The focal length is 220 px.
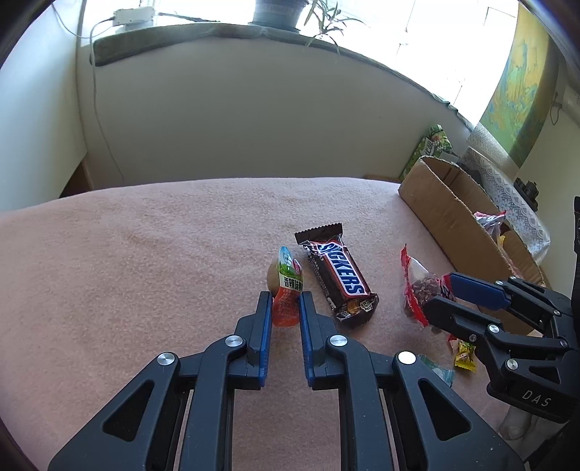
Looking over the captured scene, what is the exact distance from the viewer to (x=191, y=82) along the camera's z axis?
39.2 cm

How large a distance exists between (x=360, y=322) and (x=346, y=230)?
0.093 meters

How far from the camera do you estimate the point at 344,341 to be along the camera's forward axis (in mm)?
78

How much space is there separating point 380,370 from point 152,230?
0.577ft

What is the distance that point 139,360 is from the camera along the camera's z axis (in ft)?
0.315

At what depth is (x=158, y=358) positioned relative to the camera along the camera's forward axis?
0.064 meters

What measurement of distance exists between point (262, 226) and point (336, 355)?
13.0 cm

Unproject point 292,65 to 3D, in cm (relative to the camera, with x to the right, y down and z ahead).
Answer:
(1.8, -44.2, 43.3)

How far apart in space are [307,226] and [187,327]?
0.129m

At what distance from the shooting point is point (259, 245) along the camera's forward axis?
0.172m

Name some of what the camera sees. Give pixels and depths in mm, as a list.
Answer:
- small orange pouch (286, 286): 113 mm
- pink cloth (145, 254): 142 mm

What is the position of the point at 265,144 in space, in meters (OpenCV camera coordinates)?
(-0.059, -0.277, 0.600)

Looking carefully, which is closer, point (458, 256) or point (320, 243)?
point (320, 243)

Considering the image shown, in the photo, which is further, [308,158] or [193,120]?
[308,158]

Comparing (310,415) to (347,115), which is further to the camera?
(347,115)

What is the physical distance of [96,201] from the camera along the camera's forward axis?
0.158 m

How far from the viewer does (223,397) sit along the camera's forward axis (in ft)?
0.171

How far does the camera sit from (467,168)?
2.772 feet
